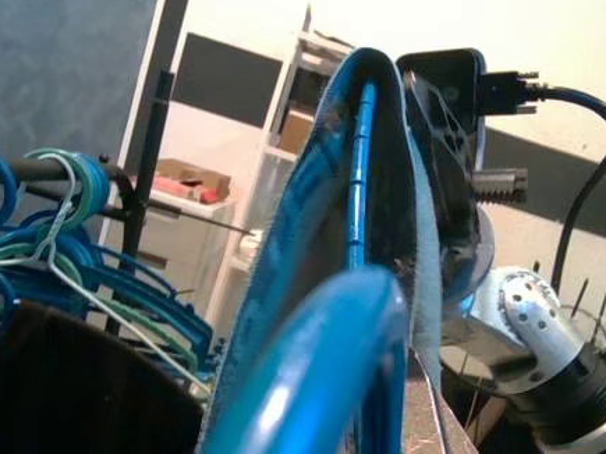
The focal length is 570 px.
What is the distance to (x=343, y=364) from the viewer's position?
0.06 m

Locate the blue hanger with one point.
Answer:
[347, 350]

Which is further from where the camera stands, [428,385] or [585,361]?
[585,361]

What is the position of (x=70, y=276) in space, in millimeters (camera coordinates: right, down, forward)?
(-169, 36, 407)

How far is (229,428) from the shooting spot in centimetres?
5.9

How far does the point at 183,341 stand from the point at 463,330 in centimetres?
23.0

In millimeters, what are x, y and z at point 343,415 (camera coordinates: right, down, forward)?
(4, 21, 60)

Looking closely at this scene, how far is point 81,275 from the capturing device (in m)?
0.41

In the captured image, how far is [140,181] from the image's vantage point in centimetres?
58.6

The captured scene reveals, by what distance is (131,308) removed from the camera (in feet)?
1.45

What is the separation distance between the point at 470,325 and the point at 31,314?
0.26 meters

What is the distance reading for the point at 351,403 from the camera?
0.199ft

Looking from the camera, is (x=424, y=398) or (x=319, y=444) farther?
(x=424, y=398)

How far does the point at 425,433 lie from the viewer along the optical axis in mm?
74

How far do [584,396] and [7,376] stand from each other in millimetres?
346

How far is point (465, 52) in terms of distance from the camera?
0.29 metres

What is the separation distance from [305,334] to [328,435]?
0.01 meters

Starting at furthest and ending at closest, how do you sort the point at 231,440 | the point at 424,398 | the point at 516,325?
the point at 516,325
the point at 424,398
the point at 231,440
